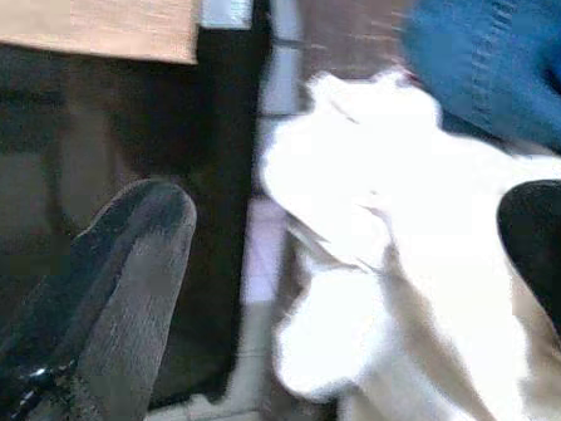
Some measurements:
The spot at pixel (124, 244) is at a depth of 3.0 inches.
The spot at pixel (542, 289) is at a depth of 3.6 inches.
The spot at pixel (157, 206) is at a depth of 3.4 inches.
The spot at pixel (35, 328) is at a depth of 2.5 inches.
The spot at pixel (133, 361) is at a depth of 2.9 inches.
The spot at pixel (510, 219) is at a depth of 3.9 inches.
